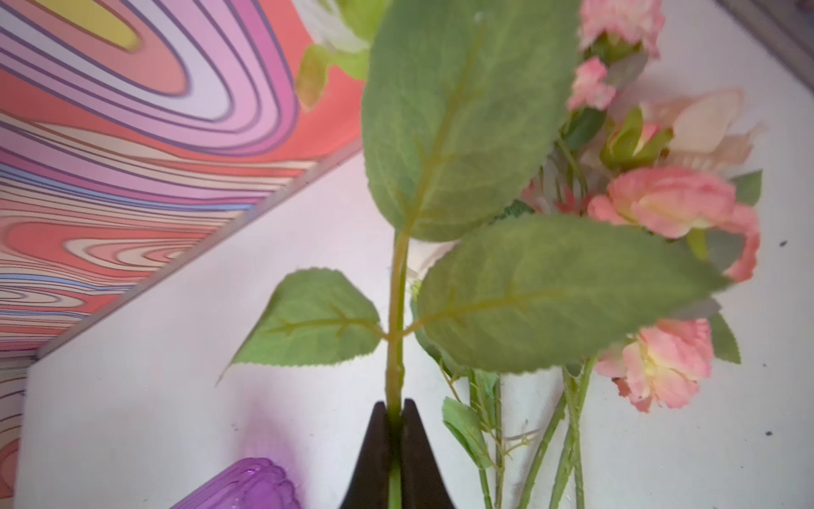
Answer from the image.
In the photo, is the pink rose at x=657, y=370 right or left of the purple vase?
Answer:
right
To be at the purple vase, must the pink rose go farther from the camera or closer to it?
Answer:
farther
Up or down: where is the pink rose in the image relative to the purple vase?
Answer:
up
